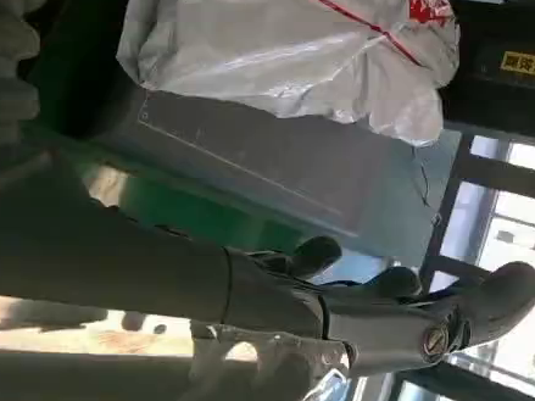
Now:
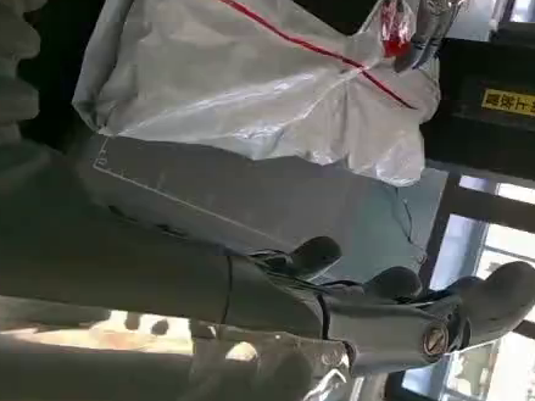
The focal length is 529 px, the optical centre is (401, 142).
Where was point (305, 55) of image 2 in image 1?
[334, 18]
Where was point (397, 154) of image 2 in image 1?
[416, 114]
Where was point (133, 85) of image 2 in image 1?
[173, 42]
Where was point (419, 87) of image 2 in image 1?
[439, 49]
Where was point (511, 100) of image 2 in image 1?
[530, 62]
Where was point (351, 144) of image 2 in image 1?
[372, 104]
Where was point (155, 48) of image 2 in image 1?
[193, 6]
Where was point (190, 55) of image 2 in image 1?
[226, 13]
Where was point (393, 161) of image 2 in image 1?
[411, 121]
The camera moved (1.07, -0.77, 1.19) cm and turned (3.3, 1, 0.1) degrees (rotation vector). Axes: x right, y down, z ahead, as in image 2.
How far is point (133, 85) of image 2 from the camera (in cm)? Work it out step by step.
In image 1: (173, 42)
Lens distortion: small
Without the rotation = (173, 42) rotated by (-3.3, -1, -0.1) degrees = (164, 73)
Shift in x = 164 - 133 = 31 px
Pixels from centre = 164 - 401 = -237 px
Depth = (focal length · move right - pixels from centre · move ahead) / shift = (529 · 1.07 - (-237) · 1.19) / 31 = (566.03 - (-282.03)) / 31 = 848.06 / 31 = 27.4 cm
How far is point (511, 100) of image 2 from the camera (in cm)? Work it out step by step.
In image 1: (530, 62)
Lens distortion: small
Without the rotation = (530, 62) rotated by (-3.3, -1, -0.1) degrees = (519, 93)
Shift in x = 519 - 511 = 8 px, too small to triangulate
Depth ≈ 55.3 cm
